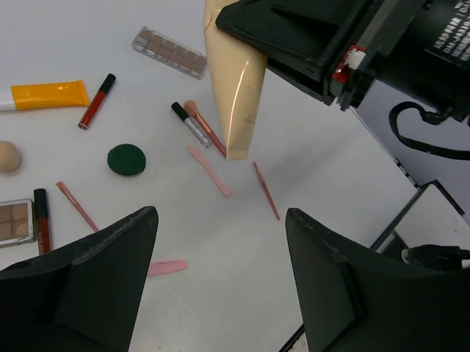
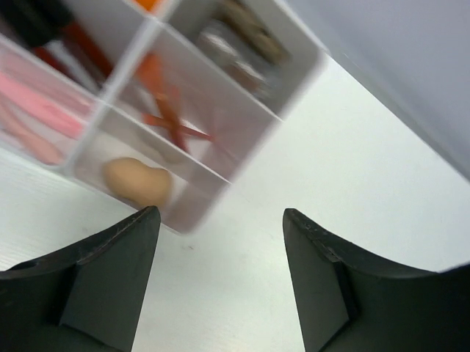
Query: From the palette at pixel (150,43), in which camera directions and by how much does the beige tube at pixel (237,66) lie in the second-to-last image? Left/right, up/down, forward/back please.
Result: 0.144 metres to the right / 0.168 metres down / 0.319 metres back
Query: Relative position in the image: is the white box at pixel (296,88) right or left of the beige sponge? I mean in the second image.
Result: Right
